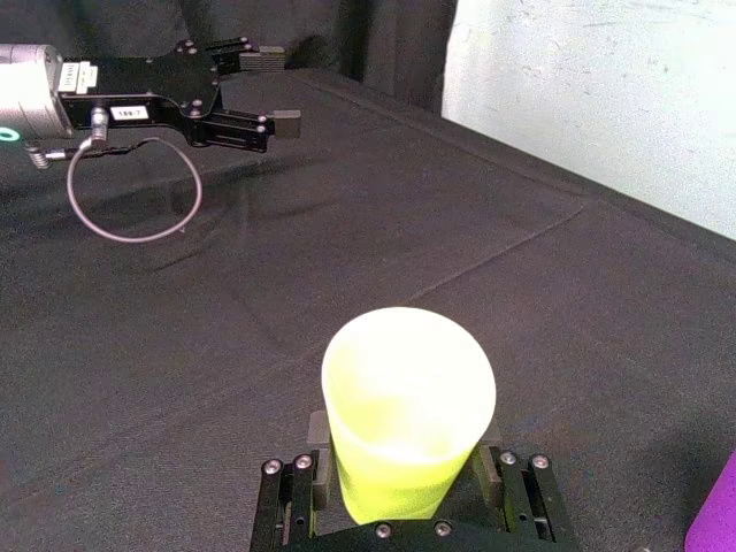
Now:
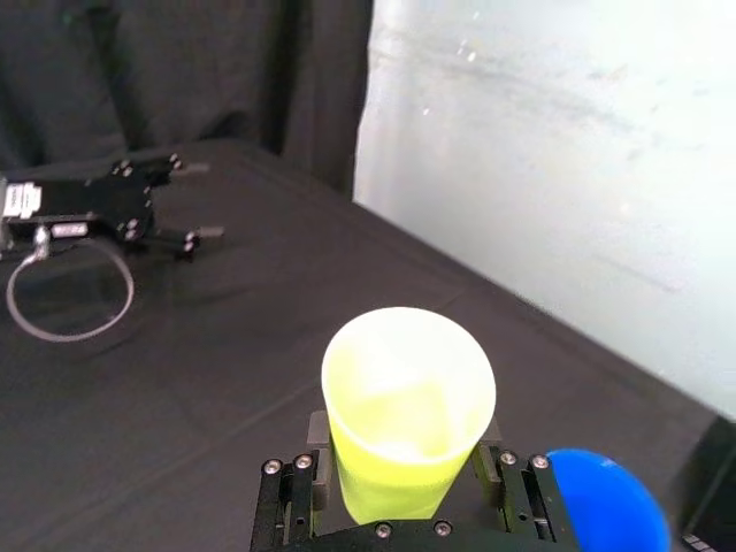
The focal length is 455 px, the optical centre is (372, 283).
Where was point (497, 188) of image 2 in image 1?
[615, 103]
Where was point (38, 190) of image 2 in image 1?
[95, 68]
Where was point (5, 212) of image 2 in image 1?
[59, 87]
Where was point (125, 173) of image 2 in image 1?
[190, 51]
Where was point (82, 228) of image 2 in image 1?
[143, 112]
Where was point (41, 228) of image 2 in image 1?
[98, 107]
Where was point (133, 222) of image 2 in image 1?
[198, 102]
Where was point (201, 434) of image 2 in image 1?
[278, 349]
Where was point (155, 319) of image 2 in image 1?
[228, 232]
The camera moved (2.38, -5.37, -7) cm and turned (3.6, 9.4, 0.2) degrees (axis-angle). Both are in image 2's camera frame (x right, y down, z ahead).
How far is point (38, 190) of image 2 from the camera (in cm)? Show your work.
Same point in image 1: (95, 68)
Lens distortion: small
With the camera's turn undone = (95, 68) rotated by (-3.6, -9.4, -0.2) degrees = (-10, 79)
Parallax in y = 79 - 190 = -111 px
Pixels from centre = 79 - 283 = -204 px
Depth = (focal length × move down - pixels from centre × move ahead) / parallax = (455 × (-5.37) - (-204) × (-7)) / (-111) = (-2443.35 - 1428) / (-111) = -3871.35 / (-111) = 34.9 cm
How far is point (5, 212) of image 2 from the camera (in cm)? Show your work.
Same point in image 1: (59, 87)
Lens distortion: small
With the camera's turn undone = (59, 87) rotated by (-3.6, -9.4, -0.2) degrees = (-56, 97)
Parallax in y = 97 - 212 = -115 px
Pixels from centre = 97 - 283 = -186 px
Depth = (focal length × move down - pixels from centre × move ahead) / parallax = (455 × (-5.37) - (-186) × (-7)) / (-115) = (-2443.35 - 1302) / (-115) = -3745.35 / (-115) = 32.6 cm
